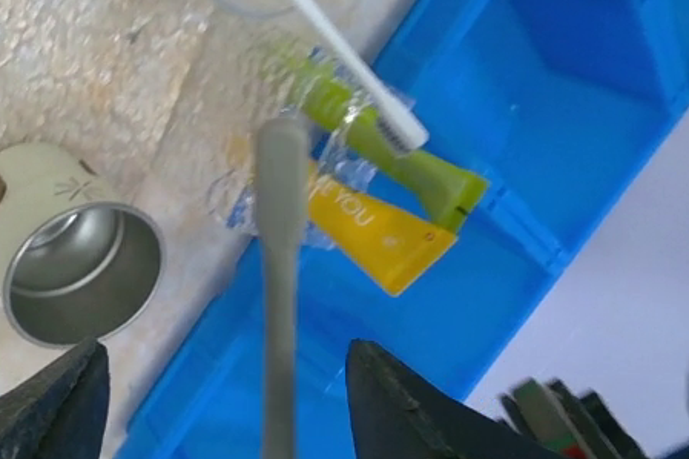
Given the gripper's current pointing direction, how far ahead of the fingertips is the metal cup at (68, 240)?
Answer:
15.7 cm
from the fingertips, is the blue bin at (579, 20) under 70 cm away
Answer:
yes
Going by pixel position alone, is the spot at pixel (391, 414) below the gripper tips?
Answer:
yes
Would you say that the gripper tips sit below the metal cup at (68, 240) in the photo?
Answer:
yes
